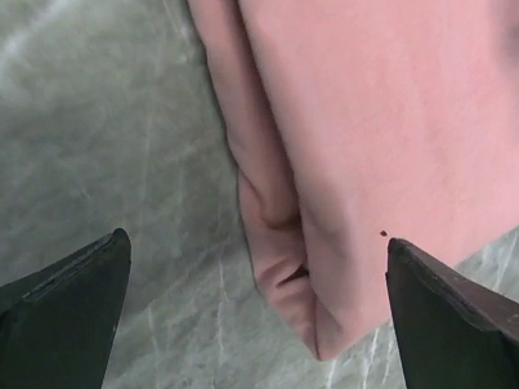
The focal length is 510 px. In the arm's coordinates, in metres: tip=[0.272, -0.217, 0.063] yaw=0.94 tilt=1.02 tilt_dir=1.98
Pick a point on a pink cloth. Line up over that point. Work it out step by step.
Pink cloth: at (374, 10)
Going straight down, the gripper lands at: (172, 226)
Error right in the image ~ 0.064 m
Error up in the image ~ 0.082 m
Image right, in the arm's axes = (cos(yaw), sin(yaw)) = (cos(0.94), sin(0.94)) = (0.590, 0.808)
Image up, in the arm's axes = (-sin(yaw), cos(yaw)) = (-0.808, 0.590)
Move = error right * image right + error up * image up = 0.064 * (0.590, 0.808) + 0.082 * (-0.808, 0.590) = (-0.028, 0.100) m
Goal = tip + move = (0.272, -0.217) + (-0.028, 0.100) = (0.244, -0.117) m
Distance to move = sqrt((-0.028)**2 + 0.100**2) = 0.104 m
Lined up to begin with (within 0.02 m)? 0.104 >= 0.02, so no
